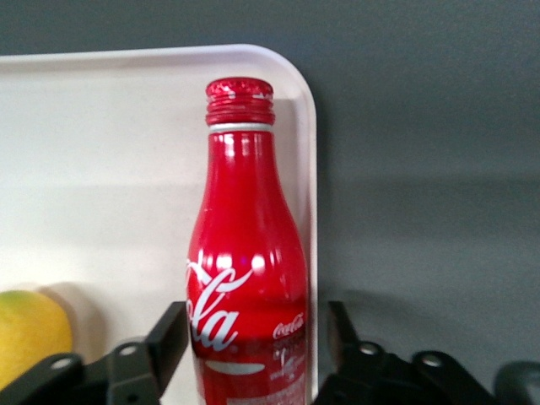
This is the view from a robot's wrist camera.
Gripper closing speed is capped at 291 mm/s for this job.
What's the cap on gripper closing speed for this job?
The gripper closing speed is capped at 291 mm/s.

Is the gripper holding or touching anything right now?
It doesn't look like it's gripping anything yet; the open fingers are on either side of the red bottle.

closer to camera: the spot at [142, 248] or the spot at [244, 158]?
the spot at [244, 158]

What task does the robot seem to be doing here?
It looks like it's lining up to grasp the red bottle, though it could also be setting it down.

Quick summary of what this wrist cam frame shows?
A red Coca-Cola bottle and part of a yellow fruit-like item are on a white tray over a dark grey surface, with black gripper fingers at the bottom edge.

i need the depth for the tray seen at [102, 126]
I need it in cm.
approx. 17 centimeters

